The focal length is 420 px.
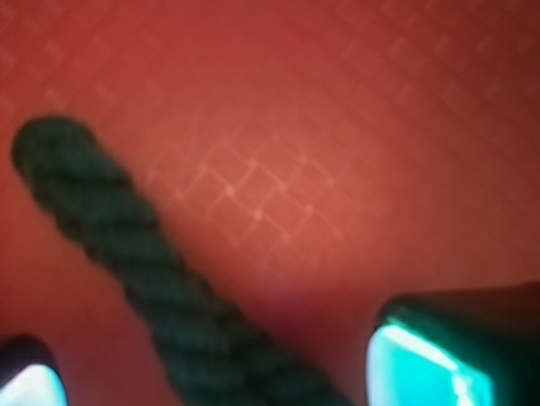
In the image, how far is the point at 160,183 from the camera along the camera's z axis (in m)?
0.092

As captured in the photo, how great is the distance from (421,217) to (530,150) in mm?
34

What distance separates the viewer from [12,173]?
0.087 m

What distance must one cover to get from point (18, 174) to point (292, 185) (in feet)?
0.202

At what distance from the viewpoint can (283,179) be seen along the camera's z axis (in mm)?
97

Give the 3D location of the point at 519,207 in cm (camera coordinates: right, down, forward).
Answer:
(6.1, 0.1, 10.5)

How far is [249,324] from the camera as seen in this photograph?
0.280 ft

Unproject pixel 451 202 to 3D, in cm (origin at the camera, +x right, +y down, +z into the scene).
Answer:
(4.3, 0.0, 10.3)

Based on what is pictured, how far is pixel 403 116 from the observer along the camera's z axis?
0.334 feet

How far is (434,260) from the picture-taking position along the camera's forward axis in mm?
101

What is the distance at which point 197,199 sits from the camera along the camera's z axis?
9.3 cm

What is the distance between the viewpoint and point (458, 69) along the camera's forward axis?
0.344ft

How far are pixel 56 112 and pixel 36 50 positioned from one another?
0.051 feet

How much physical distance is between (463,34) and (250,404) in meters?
0.098

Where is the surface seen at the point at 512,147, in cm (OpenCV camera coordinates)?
(5.9, -1.3, 10.6)

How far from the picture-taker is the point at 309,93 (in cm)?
9.9
